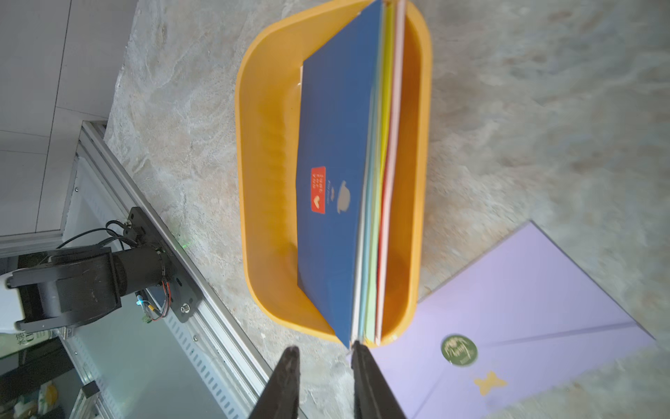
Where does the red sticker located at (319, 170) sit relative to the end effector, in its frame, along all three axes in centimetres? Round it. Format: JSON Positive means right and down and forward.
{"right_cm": -1, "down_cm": -3, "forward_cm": 15}
